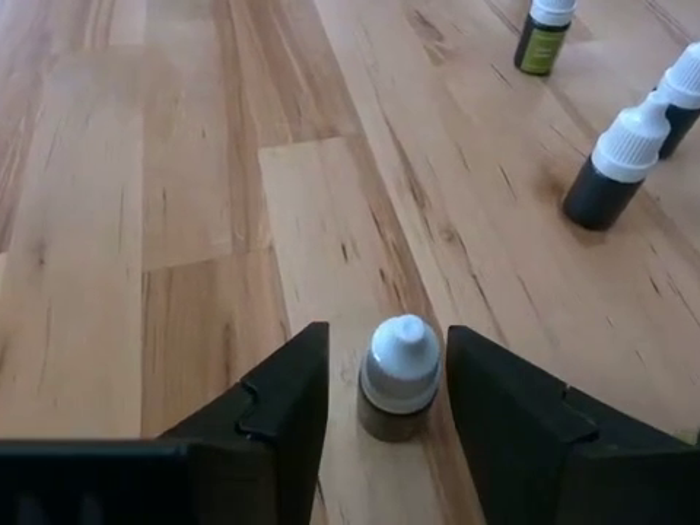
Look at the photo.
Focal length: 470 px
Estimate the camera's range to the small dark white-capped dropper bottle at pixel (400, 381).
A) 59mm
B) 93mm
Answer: B)
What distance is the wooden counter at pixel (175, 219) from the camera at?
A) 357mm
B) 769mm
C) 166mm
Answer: C)
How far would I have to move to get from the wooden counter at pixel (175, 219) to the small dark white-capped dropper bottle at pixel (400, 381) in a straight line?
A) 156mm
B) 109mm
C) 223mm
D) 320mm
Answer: B)
